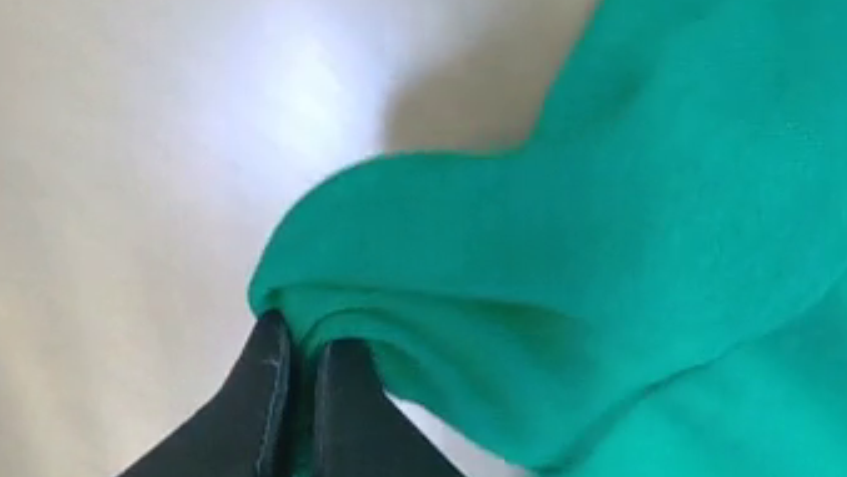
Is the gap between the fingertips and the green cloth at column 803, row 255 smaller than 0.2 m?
yes

